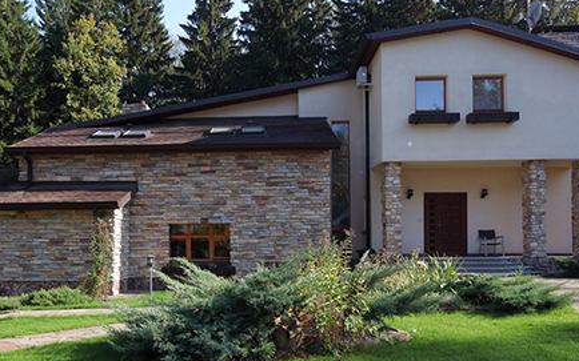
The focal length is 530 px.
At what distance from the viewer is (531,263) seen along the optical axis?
51.9ft

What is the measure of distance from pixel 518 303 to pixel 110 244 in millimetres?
8927

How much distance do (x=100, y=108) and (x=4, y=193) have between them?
536 inches

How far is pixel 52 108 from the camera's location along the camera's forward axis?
2688 cm

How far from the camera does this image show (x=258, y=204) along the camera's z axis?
1408 cm

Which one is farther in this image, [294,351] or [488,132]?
[488,132]

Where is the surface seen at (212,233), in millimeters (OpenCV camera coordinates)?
(-2127, 1467, 14187)

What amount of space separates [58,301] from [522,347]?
8773mm

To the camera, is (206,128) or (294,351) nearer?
(294,351)

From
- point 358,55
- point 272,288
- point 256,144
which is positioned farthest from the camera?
point 358,55

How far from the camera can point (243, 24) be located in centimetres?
3233

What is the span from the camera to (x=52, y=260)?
1232 cm

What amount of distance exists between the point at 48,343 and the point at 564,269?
1395 centimetres

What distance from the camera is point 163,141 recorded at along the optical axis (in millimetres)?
14297

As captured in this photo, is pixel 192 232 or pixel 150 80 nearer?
pixel 192 232

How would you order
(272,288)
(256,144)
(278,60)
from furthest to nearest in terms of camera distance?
1. (278,60)
2. (256,144)
3. (272,288)

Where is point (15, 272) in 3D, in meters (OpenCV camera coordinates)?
(-6.85, 2.29, 12.24)

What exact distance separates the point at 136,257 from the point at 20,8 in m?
22.3

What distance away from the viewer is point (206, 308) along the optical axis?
5502mm

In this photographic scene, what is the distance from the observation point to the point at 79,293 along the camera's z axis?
1113 centimetres

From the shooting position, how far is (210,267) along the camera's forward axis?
1364cm

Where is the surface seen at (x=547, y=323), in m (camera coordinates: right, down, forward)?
(3.39, 1.92, 7.42)

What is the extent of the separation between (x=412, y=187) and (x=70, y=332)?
42.3ft
